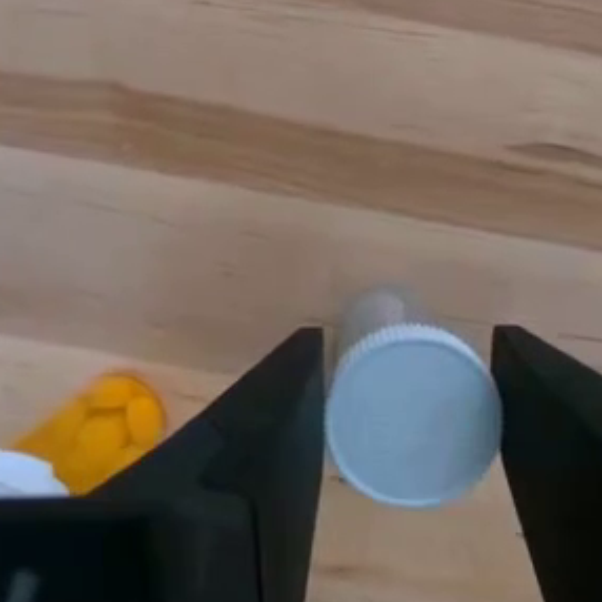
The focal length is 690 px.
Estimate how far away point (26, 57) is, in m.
0.15
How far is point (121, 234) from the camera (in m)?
0.15
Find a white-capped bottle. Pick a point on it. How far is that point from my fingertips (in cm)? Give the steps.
Where the fingertips would meet: at (418, 355), depth ≈ 10.9 cm
White-capped bottle: at (411, 415), depth ≈ 9.8 cm
Forward = object depth - fingertip depth = 9.8 - 10.9 = -1.1 cm
Right of the fingertips ≈ -0.2 cm
Down from the fingertips ≈ 0.7 cm
Distance = √(forward² + right² + down²) = √((-1.1)² + (-0.2)² + 0.7²) = 1.3 cm
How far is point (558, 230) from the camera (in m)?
0.15
